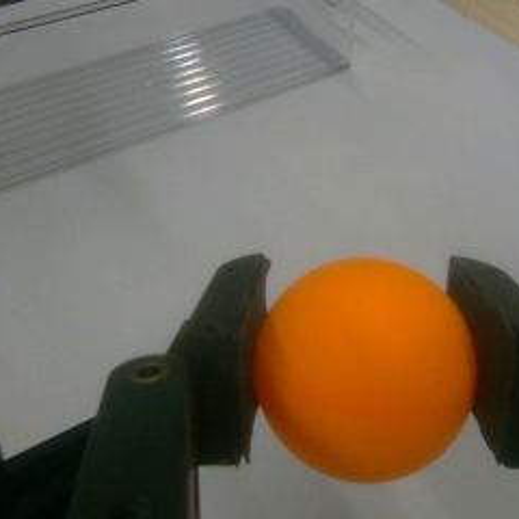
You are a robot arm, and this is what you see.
The small smooth orange ball at x=366, y=362 is roughly 3.7 cm across.
